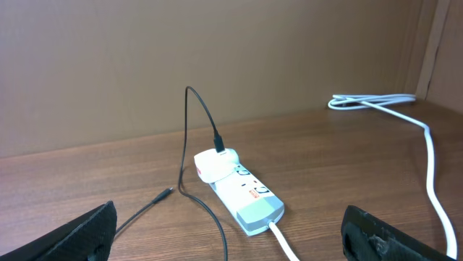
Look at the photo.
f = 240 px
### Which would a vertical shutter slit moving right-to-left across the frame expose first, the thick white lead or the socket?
the thick white lead

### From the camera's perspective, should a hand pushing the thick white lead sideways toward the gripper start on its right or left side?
right

